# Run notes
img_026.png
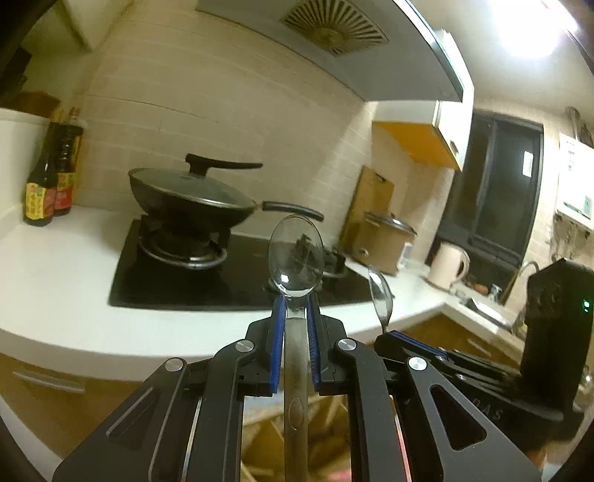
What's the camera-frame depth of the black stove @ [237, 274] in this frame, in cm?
47.4 centimetres
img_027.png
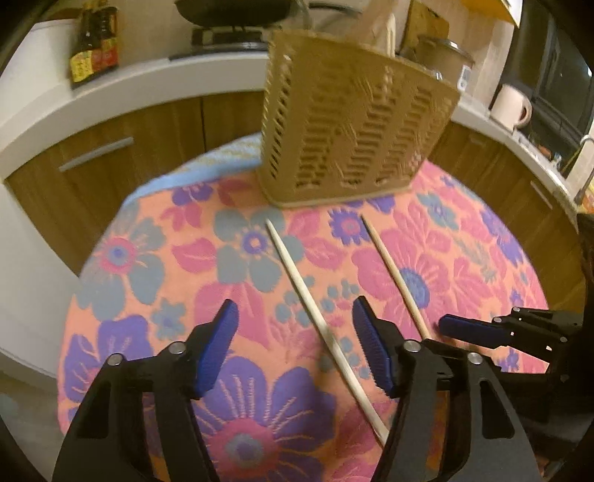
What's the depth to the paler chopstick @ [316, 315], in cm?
14.3 centimetres
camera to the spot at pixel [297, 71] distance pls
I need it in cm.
10.7 centimetres
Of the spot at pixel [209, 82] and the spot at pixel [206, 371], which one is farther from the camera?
the spot at pixel [209, 82]
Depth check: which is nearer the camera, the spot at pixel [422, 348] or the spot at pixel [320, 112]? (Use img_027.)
the spot at pixel [422, 348]
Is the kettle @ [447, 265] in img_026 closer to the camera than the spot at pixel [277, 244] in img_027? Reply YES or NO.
NO
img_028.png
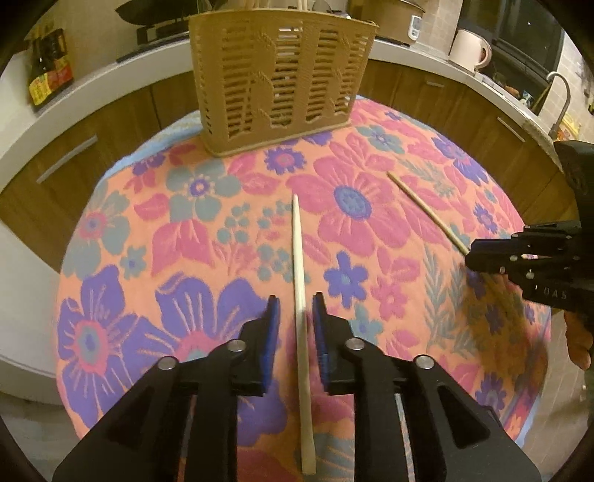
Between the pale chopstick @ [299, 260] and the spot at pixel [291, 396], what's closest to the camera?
the spot at pixel [291, 396]
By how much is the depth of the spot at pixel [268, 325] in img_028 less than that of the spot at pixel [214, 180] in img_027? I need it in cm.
11.4 centimetres
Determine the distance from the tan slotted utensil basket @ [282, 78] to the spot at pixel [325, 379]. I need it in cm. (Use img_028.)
22.0 centimetres
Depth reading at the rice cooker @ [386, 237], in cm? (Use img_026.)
90.5 centimetres
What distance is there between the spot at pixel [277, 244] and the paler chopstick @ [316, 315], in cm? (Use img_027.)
6.2 centimetres
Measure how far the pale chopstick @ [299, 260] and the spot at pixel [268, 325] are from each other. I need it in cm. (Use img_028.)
6.6 centimetres
